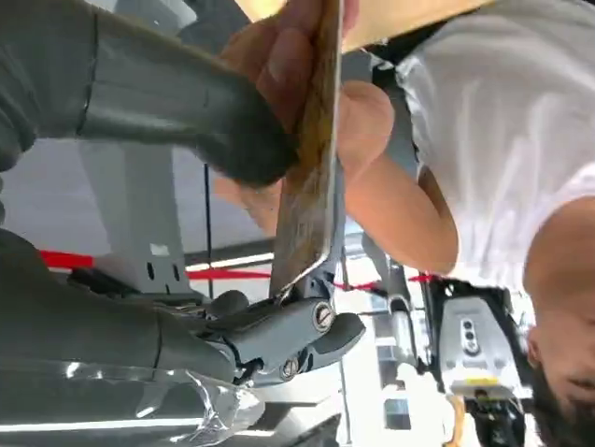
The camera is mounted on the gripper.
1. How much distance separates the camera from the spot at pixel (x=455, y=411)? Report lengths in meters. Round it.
1.57m
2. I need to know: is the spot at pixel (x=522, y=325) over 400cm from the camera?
no
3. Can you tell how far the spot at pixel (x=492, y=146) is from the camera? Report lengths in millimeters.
645mm
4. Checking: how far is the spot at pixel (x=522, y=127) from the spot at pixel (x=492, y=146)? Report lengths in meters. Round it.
0.05m
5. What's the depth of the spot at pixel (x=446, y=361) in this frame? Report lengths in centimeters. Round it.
162cm
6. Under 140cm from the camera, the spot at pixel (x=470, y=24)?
yes
